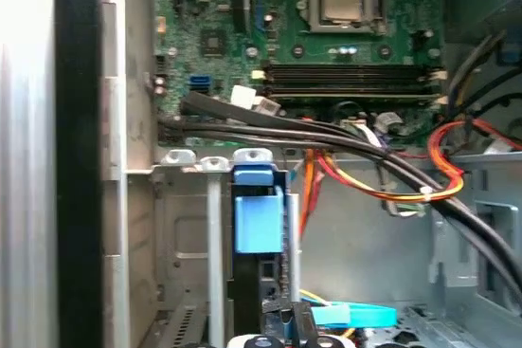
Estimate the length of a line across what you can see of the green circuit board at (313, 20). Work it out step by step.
Real span ~ 24.5 cm
Opposite edges: (157, 26), (442, 16)
Span in the image = sqrt((442 - 157)**2 + (26 - 16)**2) = 285 px
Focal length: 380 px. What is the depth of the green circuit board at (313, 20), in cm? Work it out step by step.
Distance from the camera = focal length * real span / span in the image = 380 * 24.5 / 285 = 32.7 cm
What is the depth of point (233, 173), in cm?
17.5
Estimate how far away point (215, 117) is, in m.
0.25
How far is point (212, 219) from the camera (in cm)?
17.5
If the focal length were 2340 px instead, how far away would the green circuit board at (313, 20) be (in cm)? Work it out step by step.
Distance from the camera = focal length * real span / span in the image = 2340 * 24.5 / 285 = 201.2 cm
